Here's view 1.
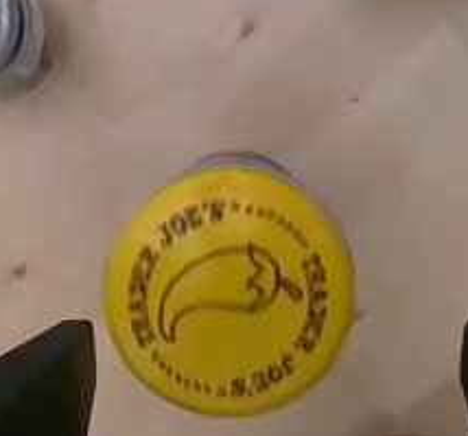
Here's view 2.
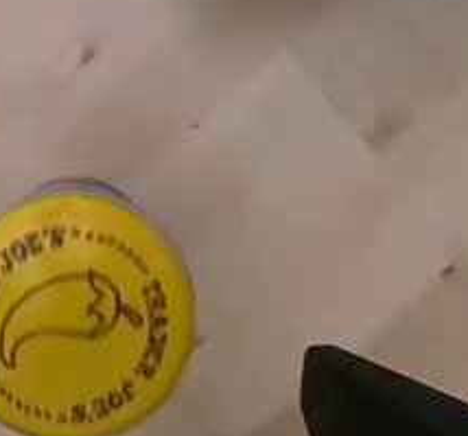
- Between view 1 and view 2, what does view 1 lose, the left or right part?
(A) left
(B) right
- (B)
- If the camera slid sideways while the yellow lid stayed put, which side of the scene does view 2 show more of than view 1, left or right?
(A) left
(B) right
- (B)
